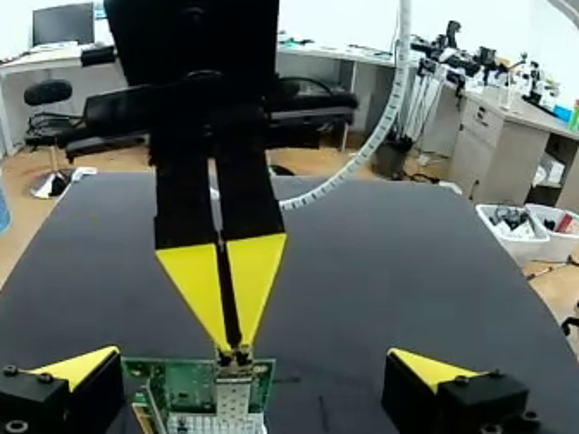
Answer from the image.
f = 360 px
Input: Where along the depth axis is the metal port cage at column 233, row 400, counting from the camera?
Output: Around 14.8cm.
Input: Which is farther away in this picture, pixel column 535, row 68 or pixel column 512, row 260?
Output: Pixel column 535, row 68.
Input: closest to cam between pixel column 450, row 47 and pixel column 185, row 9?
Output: Pixel column 185, row 9.
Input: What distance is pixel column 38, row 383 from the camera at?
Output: Around 6.0cm.
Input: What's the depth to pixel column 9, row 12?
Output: Around 178.2cm.
